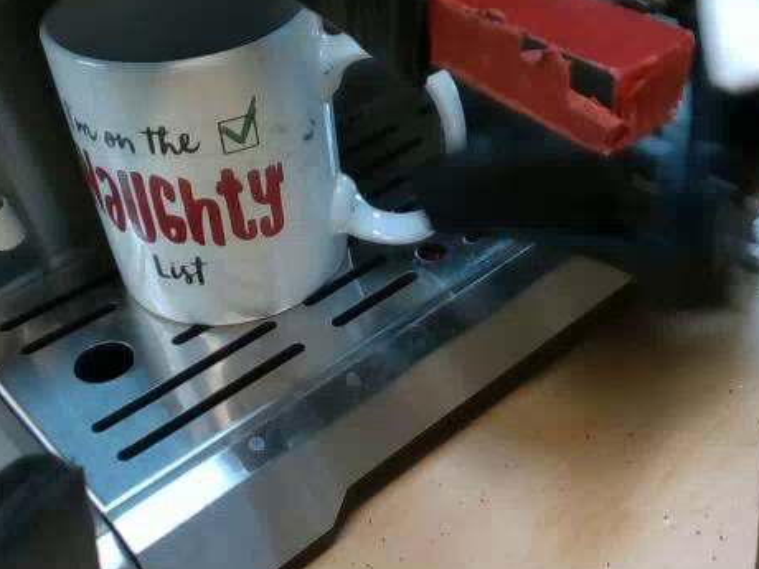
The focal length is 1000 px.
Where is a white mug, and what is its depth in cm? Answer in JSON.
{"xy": [197, 78], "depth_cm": 27.0}
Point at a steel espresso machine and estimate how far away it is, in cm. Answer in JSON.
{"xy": [10, 338], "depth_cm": 33.1}
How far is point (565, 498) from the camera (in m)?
0.334
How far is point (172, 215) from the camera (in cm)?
29.8
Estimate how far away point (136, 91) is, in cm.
27.2
